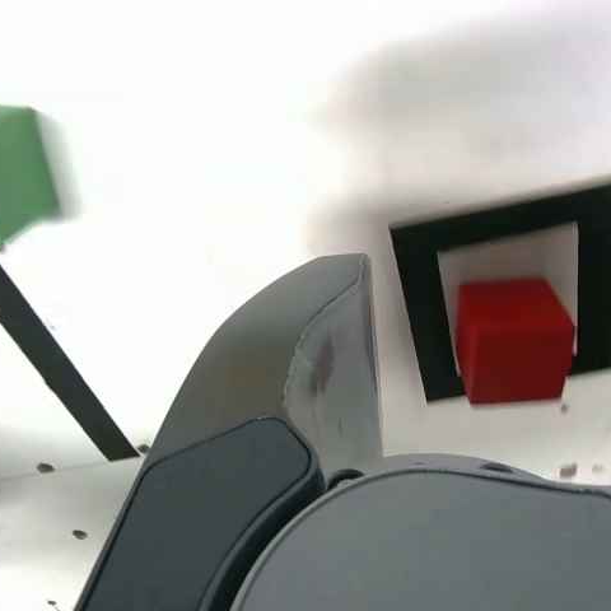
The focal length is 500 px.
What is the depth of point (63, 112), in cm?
18.4
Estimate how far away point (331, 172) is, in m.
0.198
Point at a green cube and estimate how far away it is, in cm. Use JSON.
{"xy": [5, 178], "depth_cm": 16.9}
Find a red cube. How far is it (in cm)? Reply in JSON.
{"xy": [512, 339], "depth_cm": 20.2}
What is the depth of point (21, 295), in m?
0.227
